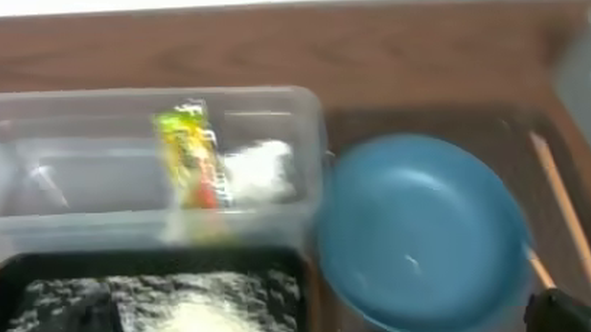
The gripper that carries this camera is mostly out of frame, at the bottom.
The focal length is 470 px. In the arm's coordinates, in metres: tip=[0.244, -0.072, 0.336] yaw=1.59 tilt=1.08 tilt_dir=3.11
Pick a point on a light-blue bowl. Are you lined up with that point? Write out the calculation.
Light-blue bowl: pixel (422, 223)
Spot straight below the gripper: below the image
Error right in the image ≈ 0.137 m
Error up in the image ≈ 0.193 m
Image right, in the arm's axes = (cos(yaw), sin(yaw)) = (cos(1.59), sin(1.59)) = (-0.019, 1.000)
Image up, in the arm's axes = (-sin(yaw), cos(yaw)) = (-1.000, -0.019)
Move = error right * image right + error up * image up = 0.137 * (-0.019, 1.000) + 0.193 * (-1.000, -0.019) = (-0.196, 0.133) m
Target = tip + move = (0.244, -0.072) + (-0.196, 0.133) = (0.048, 0.061) m
Length of the move = sqrt((-0.196)^2 + 0.133^2) = 0.237 m
Lined up (within 0.02 m)? 0.237 >= 0.02, so no
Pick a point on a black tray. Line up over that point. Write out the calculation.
Black tray: pixel (29, 267)
Spot straight below the gripper: below the image
Error right in the image ≈ -0.227 m
Error up in the image ≈ 0.125 m
Image right, in the arm's axes = (cos(yaw), sin(yaw)) = (cos(1.59), sin(1.59)) = (-0.019, 1.000)
Image up, in the arm's axes = (-sin(yaw), cos(yaw)) = (-1.000, -0.019)
Move = error right * image right + error up * image up = -0.227 * (-0.019, 1.000) + 0.125 * (-1.000, -0.019) = (-0.121, -0.229) m
Target = tip + move = (0.244, -0.072) + (-0.121, -0.229) = (0.123, -0.301) m
Length of the move = sqrt((-0.121)^2 + (-0.229)^2) = 0.259 m
Lined up to begin with (within 0.02 m)? 0.259 >= 0.02, so no
